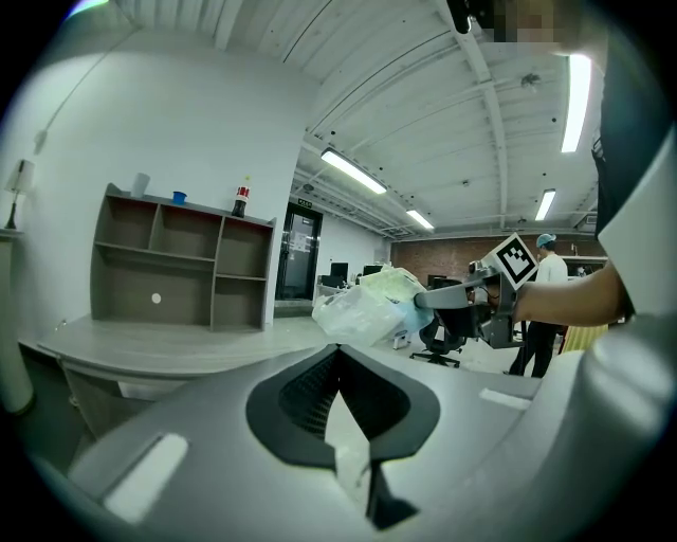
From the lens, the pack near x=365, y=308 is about 19.8cm away.
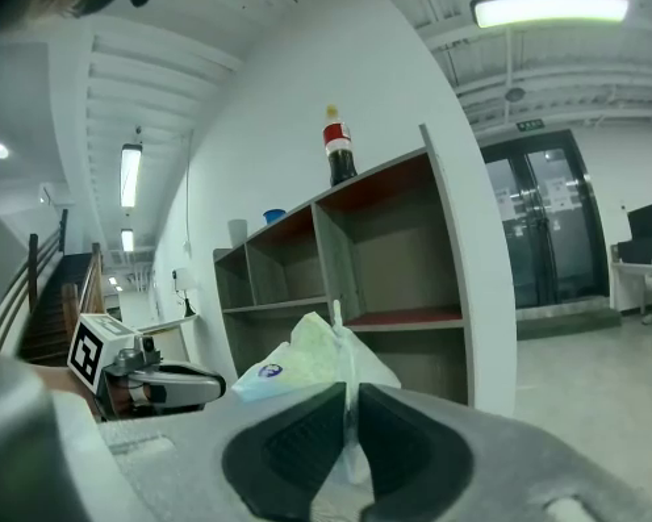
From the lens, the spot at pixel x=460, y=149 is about 33.8cm away.
